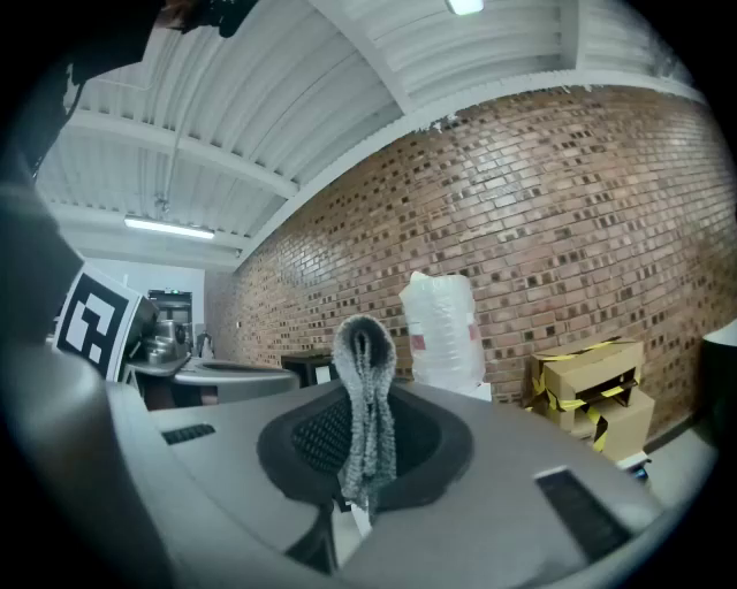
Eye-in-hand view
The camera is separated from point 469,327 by 20.9 inches.
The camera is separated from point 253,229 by 96.6 inches.
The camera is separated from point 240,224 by 90.3 inches.
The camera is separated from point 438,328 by 21.6 inches.
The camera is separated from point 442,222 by 34.3 inches.
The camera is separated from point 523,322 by 24.9 inches.
